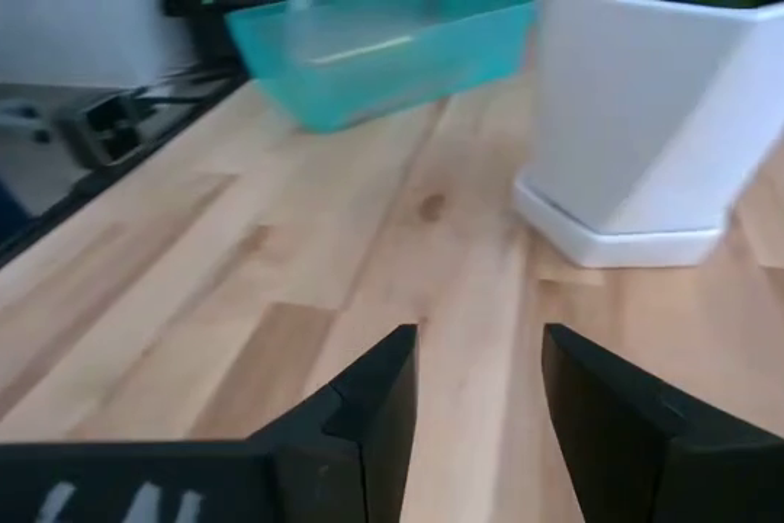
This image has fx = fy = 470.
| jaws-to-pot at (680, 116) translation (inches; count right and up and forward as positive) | [+3.5, +1.7, +4.3] |
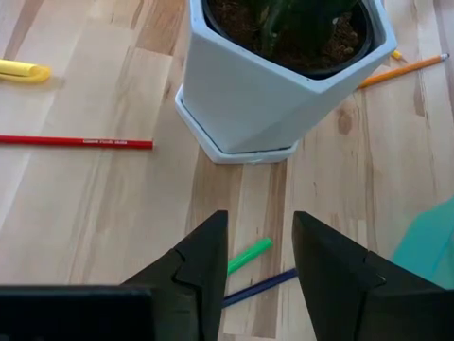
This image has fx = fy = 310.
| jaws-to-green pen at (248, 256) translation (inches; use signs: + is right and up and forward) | [-0.1, -3.9, +4.9] |
